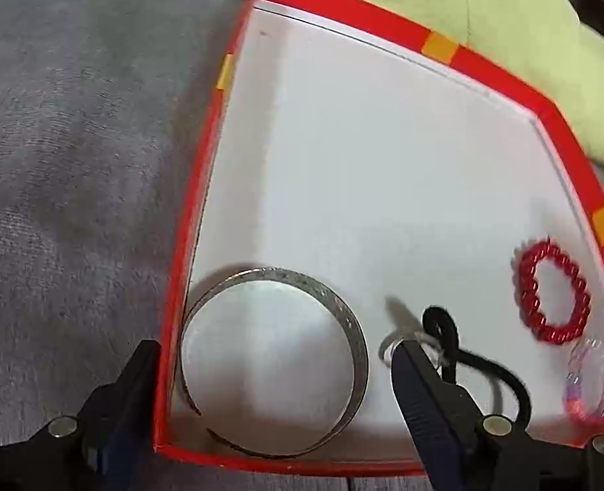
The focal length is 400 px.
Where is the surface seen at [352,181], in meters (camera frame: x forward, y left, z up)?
(0.181, -0.023, 0.029)

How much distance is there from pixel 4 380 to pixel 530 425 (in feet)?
0.683

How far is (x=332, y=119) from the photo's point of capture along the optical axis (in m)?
0.199

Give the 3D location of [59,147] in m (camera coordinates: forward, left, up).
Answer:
(0.140, 0.099, 0.040)

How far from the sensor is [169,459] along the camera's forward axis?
0.339 ft

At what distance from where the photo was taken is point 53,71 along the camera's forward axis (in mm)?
159

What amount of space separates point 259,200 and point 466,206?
11.6cm

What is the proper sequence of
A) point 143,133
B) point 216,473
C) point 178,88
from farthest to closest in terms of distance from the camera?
point 178,88
point 143,133
point 216,473

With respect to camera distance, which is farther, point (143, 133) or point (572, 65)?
point (572, 65)

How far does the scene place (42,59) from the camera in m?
0.161

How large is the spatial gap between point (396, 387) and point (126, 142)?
0.139 metres

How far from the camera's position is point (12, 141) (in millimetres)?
133

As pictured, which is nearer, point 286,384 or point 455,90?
point 286,384

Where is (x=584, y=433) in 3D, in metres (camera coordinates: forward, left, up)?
(0.158, -0.153, -0.100)

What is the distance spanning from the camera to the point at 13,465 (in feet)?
0.189

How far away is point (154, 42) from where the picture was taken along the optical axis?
19.4 cm

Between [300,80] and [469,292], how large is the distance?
140mm

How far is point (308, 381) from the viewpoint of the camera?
0.419ft

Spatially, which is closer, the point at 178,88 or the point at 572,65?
the point at 178,88

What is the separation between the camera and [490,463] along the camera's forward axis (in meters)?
0.069

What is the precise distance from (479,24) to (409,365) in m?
0.284

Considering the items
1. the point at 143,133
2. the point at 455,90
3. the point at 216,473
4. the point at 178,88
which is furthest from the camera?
the point at 455,90

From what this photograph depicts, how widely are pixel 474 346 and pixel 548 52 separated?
0.280 meters
